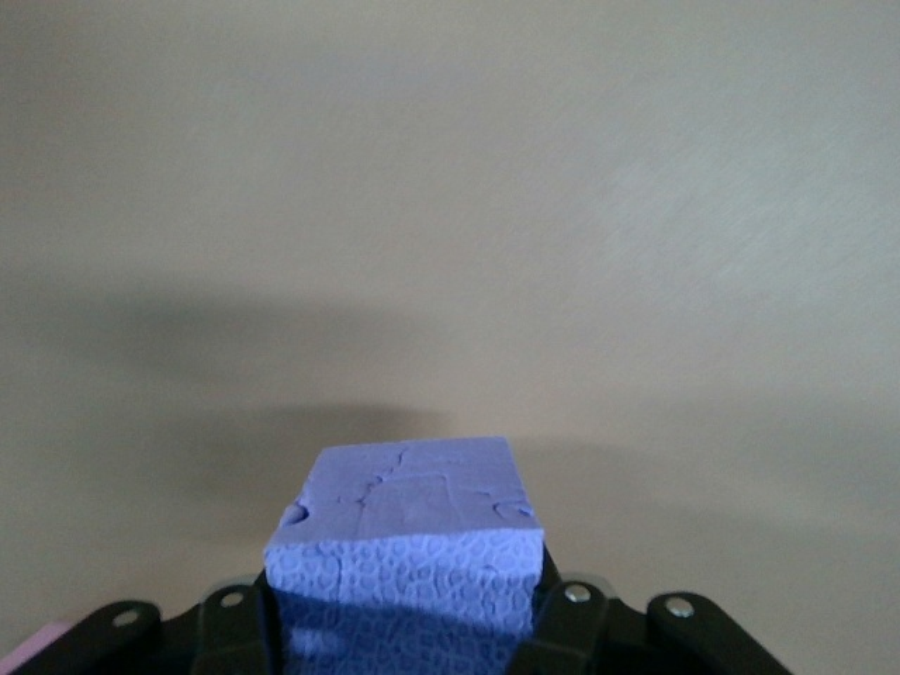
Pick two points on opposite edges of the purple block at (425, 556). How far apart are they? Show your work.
Actual size ≈ 5.6 cm
Edge pixels: (265, 556), (542, 556)
Size in pixels = 542 − 265 = 277 px
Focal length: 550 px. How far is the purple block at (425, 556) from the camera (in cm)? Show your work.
Distance = focal length × actual size ÷ size in pixels = 550 × 5.6 ÷ 277 = 11.1 cm
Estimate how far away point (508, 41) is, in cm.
22.0
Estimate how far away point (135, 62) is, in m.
0.228
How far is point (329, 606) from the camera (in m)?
0.109
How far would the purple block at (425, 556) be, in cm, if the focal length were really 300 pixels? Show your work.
Distance = focal length × actual size ÷ size in pixels = 300 × 5.6 ÷ 277 = 6.1 cm
